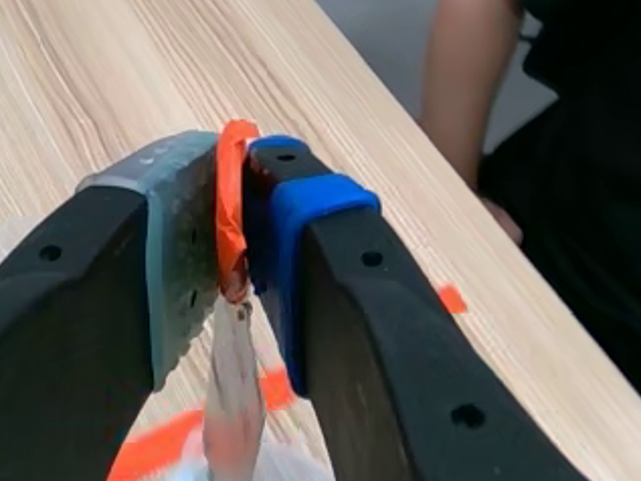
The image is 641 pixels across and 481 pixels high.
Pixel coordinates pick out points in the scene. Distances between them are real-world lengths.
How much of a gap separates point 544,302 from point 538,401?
0.232 ft

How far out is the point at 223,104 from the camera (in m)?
0.554

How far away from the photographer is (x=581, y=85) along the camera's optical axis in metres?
0.699

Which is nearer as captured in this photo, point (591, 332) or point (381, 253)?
point (381, 253)

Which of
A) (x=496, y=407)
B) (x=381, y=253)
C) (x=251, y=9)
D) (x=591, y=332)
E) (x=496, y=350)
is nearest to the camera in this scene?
(x=496, y=407)

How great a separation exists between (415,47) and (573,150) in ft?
1.158

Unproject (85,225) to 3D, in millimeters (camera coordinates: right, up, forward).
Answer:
(-28, 2, 93)

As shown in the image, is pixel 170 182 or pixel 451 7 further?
pixel 451 7

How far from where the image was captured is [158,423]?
1.396ft

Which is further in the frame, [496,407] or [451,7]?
[451,7]

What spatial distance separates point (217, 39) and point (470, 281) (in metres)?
0.258

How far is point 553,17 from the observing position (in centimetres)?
67.0

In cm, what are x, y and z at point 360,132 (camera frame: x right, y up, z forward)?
(2.9, 7.9, 57.2)

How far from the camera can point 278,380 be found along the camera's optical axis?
0.452 m

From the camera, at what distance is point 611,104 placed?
656mm

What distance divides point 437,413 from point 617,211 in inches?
25.06

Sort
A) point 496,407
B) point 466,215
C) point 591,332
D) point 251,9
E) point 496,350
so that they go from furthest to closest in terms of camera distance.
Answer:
point 591,332 > point 251,9 > point 466,215 > point 496,350 > point 496,407

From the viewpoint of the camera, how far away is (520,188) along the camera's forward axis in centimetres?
76.0

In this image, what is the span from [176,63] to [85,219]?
1.616 ft

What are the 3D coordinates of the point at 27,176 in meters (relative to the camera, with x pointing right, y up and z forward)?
(-0.180, 0.039, 0.484)

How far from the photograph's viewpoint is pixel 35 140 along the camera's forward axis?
1.637 feet

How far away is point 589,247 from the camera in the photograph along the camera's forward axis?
68.5cm

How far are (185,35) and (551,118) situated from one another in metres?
0.368
